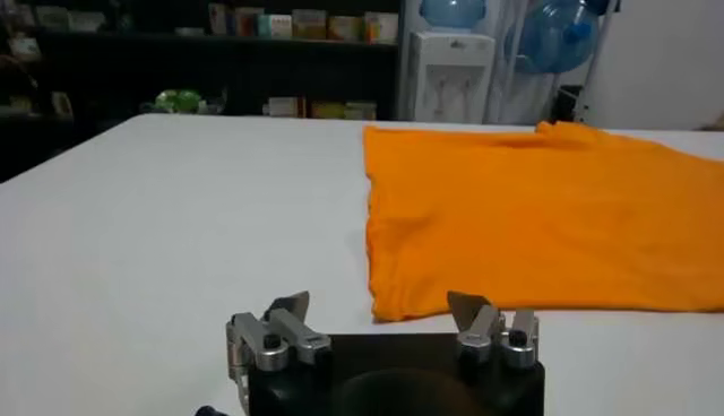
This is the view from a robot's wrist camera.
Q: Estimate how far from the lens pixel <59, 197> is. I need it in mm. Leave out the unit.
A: 435
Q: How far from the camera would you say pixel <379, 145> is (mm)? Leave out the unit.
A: 589
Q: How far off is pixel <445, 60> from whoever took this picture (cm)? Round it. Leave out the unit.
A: 144
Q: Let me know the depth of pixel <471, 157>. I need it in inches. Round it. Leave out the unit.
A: 22
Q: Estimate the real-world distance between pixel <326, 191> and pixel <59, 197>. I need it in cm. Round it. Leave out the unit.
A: 31
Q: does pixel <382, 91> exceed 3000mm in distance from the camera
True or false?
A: False
